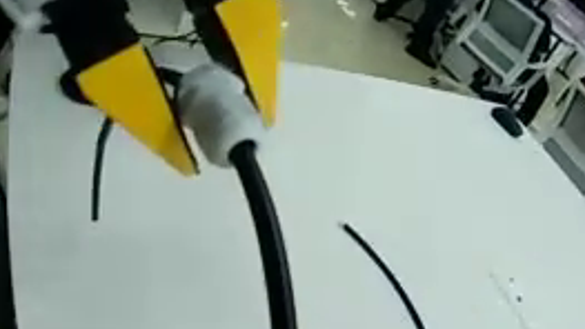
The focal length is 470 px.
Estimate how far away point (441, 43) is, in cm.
349.6
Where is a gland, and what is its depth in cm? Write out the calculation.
Position in the image: (216, 114)
Endpoints: (189, 135), (242, 92)
Span in pixels = √((242 − 189)² + (135 − 92)²) = 68 px
Physical span ≈ 2.1 cm
Depth = focal length × physical span ÷ span in pixels = 470 × 2.1 ÷ 68 = 14.5 cm
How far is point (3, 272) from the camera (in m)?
0.338
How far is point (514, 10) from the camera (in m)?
2.442
